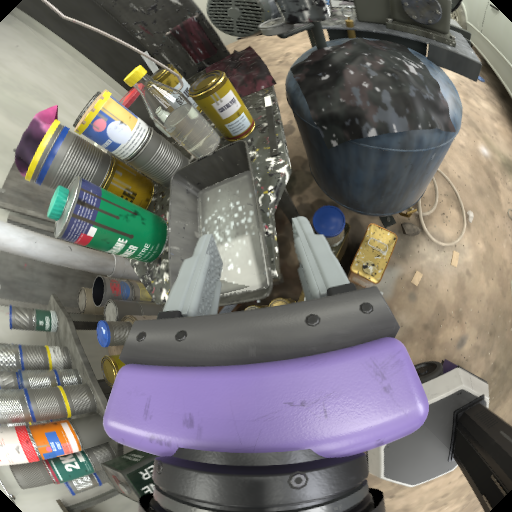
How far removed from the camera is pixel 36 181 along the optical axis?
0.176 m

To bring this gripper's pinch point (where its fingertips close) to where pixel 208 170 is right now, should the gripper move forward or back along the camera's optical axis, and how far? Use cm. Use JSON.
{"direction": "forward", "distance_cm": 12.2}

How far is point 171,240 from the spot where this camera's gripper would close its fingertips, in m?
0.141

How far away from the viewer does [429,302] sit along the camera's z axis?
0.612 m

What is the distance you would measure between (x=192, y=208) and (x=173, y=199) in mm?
34

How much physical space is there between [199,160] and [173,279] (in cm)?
16.1

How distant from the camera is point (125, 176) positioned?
0.989 ft

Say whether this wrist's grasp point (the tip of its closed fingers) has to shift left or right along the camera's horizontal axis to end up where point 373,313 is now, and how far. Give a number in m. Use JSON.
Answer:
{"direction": "right", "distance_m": 0.036}

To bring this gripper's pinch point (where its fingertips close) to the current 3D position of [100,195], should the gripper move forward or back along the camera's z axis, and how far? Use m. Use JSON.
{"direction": "forward", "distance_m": 0.054}

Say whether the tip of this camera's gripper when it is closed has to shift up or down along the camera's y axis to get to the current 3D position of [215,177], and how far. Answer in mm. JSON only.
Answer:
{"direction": "up", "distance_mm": 105}

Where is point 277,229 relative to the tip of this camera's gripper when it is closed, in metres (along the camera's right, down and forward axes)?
(0.097, -0.109, 0.776)

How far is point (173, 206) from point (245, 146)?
12.4 cm

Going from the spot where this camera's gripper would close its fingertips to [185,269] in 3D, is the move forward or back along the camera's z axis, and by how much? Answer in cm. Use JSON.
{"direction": "back", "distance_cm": 3.9}

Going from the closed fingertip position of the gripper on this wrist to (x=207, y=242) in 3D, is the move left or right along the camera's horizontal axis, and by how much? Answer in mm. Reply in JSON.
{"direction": "left", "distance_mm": 32}

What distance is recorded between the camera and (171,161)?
300 millimetres

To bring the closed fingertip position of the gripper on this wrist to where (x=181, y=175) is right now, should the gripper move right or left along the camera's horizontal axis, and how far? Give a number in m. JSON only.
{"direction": "left", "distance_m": 0.109}

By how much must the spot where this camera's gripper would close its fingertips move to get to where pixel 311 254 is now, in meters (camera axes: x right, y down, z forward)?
(0.029, 0.010, -0.050)

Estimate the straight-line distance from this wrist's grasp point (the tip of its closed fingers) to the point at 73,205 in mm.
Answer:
214

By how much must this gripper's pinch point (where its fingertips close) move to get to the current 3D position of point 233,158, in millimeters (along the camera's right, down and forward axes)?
(-30, -122, 108)

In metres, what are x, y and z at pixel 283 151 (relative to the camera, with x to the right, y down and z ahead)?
(0.040, -0.150, 0.273)
